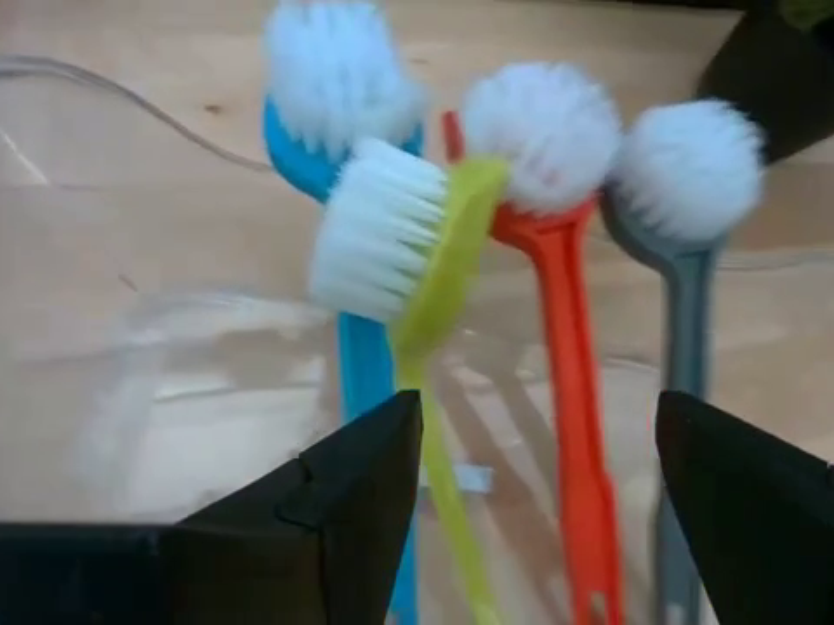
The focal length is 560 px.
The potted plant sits 21.6 cm from the camera.
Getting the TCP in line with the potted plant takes 12.6 cm right and 7.5 cm up.
